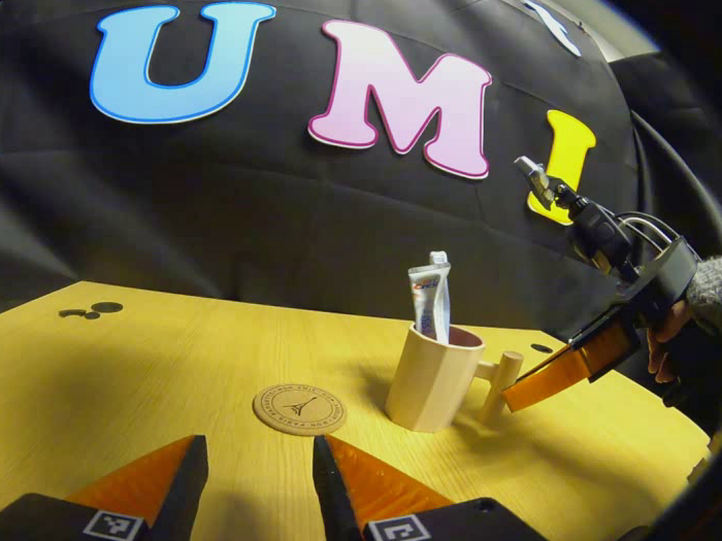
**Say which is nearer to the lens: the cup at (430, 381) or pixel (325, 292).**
the cup at (430, 381)

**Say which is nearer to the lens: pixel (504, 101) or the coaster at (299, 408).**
the coaster at (299, 408)

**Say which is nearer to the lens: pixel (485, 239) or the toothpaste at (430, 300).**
the toothpaste at (430, 300)

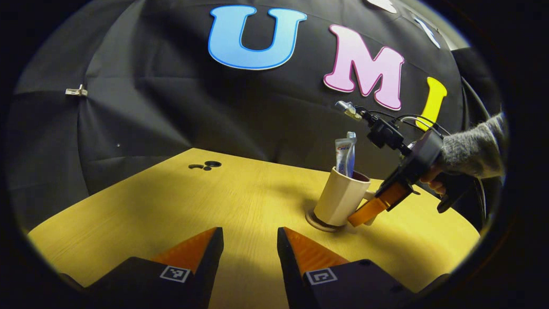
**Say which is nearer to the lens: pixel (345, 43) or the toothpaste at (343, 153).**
the toothpaste at (343, 153)

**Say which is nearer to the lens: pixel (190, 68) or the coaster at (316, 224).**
the coaster at (316, 224)

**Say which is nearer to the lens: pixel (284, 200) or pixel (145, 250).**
pixel (145, 250)

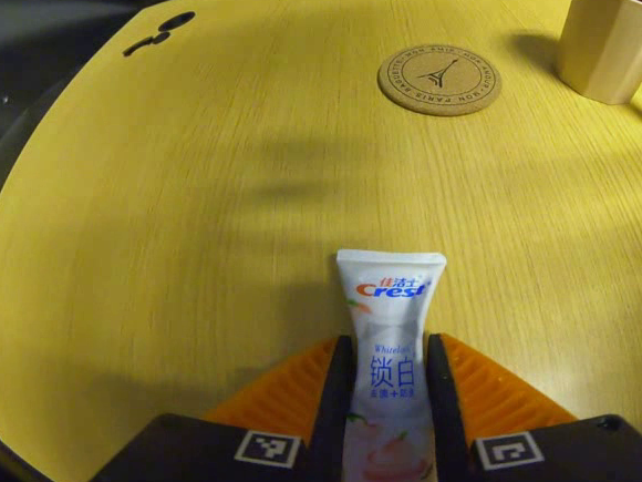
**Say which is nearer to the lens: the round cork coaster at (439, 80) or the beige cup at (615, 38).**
the beige cup

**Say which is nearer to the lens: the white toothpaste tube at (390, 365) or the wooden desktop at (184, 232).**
the white toothpaste tube

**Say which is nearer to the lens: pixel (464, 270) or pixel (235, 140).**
pixel (464, 270)

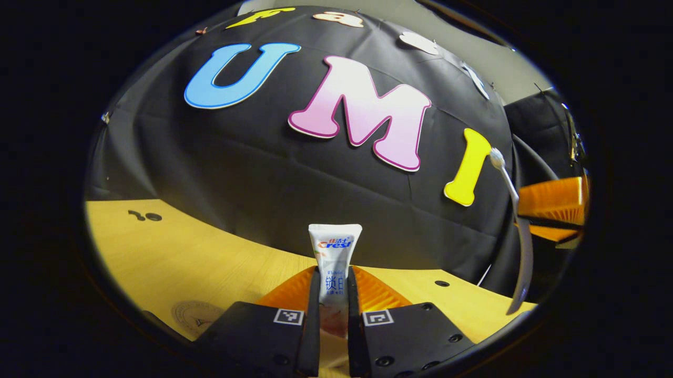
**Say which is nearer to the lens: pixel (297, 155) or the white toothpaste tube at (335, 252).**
the white toothpaste tube at (335, 252)

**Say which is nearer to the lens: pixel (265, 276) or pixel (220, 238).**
pixel (265, 276)

